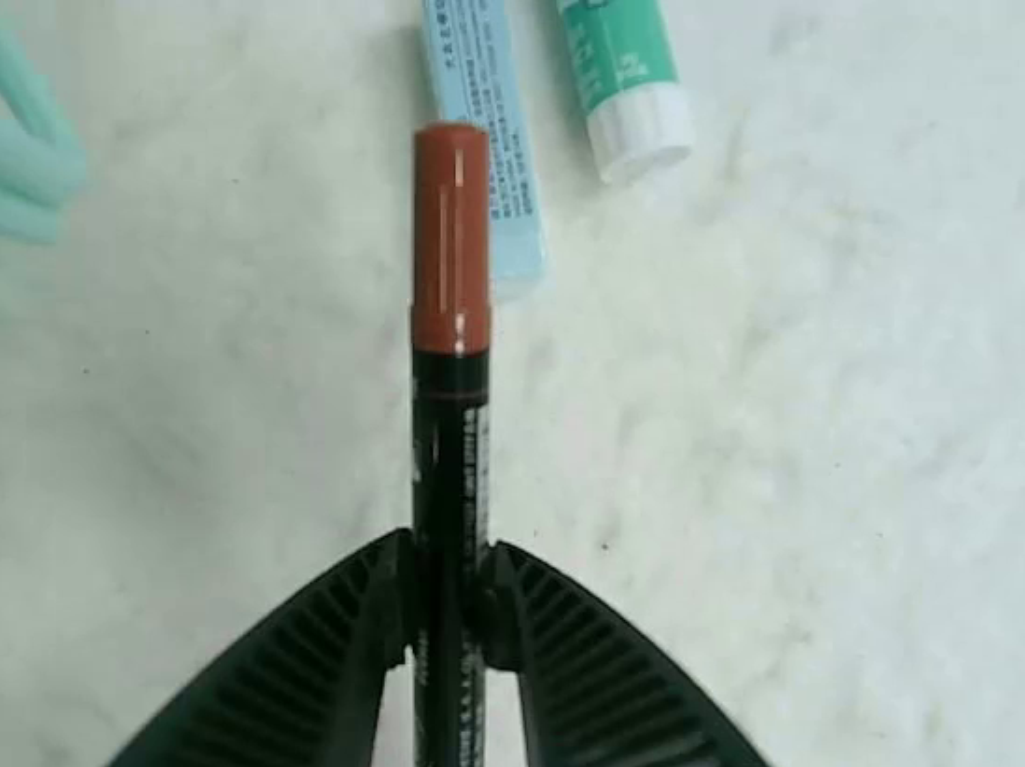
**Give me the width of the brown cap at (450, 303), please. Use cm. Tell me briefly.**
Around 1.0cm, I'd say.

**Tell me the distance from the viewpoint to the brown cap at (450, 303). Use cm. Tell me briefly.**
Estimated at 12.2cm.

**longest dimension the brown cap at (450, 303)
Use cm. Tell me briefly.**
Roughly 3.1cm at its longest.

**What's the depth to the light-blue eraser at (467, 41)? Use cm. Tell me briefly.**
Roughly 18.5cm from the viewpoint.

